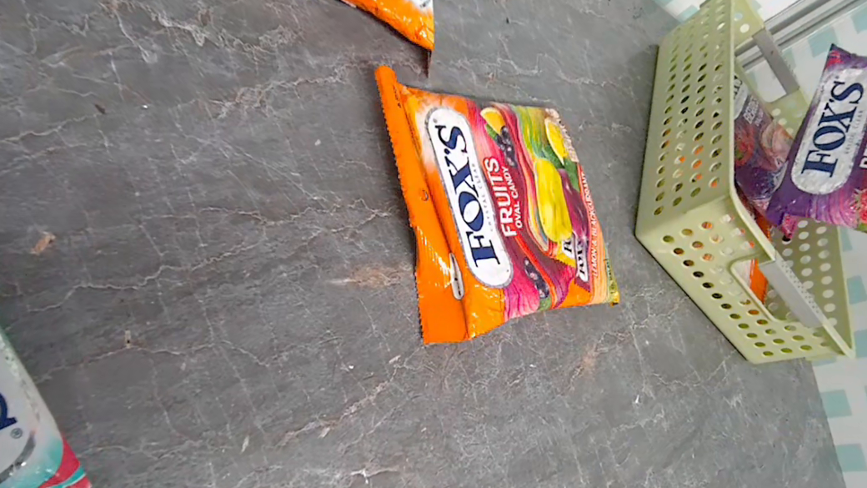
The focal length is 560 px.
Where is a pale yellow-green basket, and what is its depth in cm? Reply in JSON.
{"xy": [696, 229], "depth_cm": 41.0}
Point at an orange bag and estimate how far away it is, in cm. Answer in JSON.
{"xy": [513, 254], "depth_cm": 31.4}
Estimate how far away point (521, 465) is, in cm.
30.1
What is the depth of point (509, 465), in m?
0.295
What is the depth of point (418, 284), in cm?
28.6
